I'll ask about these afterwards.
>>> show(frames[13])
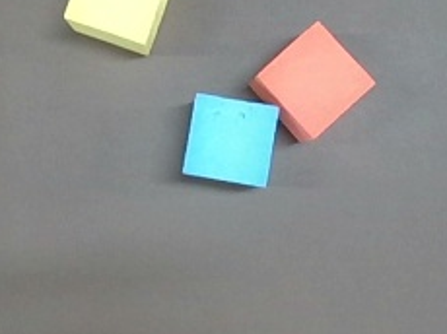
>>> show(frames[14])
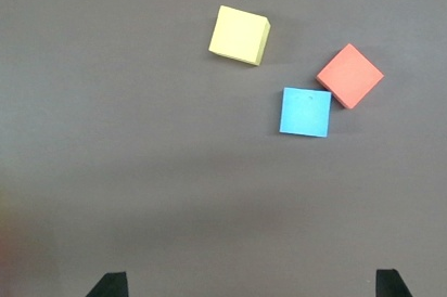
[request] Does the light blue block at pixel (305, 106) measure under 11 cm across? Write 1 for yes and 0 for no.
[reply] 1
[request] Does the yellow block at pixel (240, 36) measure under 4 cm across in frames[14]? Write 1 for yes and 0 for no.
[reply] 0
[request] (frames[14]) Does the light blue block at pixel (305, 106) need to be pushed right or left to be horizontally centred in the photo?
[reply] left
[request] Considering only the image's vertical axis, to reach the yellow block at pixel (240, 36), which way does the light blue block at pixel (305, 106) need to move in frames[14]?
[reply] up
